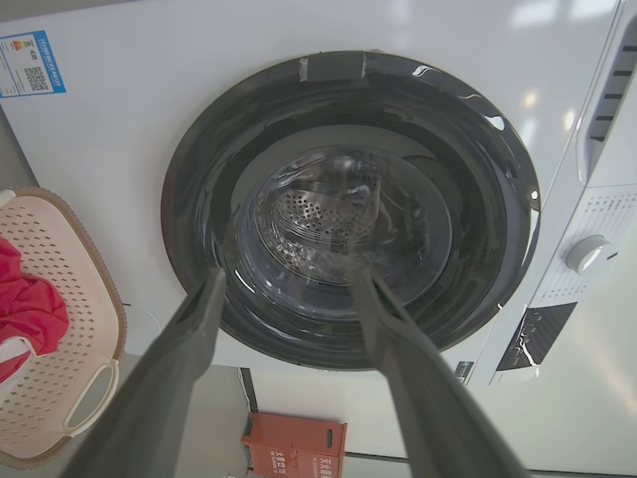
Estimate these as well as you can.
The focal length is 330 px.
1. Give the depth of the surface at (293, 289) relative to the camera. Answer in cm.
54.3 cm
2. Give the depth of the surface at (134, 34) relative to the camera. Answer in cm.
33.1 cm
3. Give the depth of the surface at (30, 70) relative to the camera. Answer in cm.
35.5 cm
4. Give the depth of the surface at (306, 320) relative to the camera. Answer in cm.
55.3 cm
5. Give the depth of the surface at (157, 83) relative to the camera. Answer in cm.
35.6 cm
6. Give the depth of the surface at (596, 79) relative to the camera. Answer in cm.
32.9 cm
